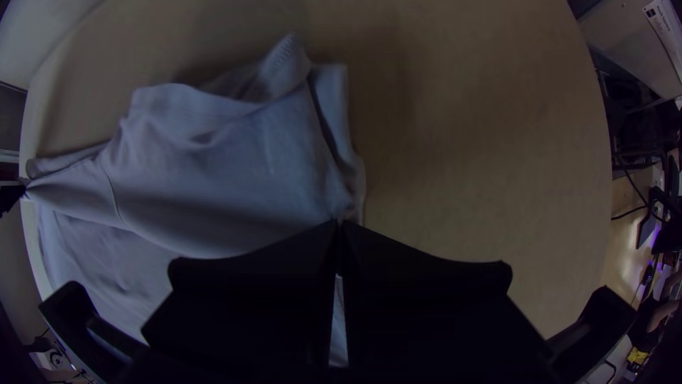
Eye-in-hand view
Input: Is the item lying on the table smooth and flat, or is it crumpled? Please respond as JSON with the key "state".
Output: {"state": "crumpled"}
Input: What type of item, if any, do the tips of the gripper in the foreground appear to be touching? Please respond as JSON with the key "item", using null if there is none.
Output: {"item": "fabric"}
Input: How far off is the t-shirt at [227, 171] from the spot at pixel [323, 103] in cm?
Output: About 7.3 cm.
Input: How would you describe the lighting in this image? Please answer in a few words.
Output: Dim and rather dark.
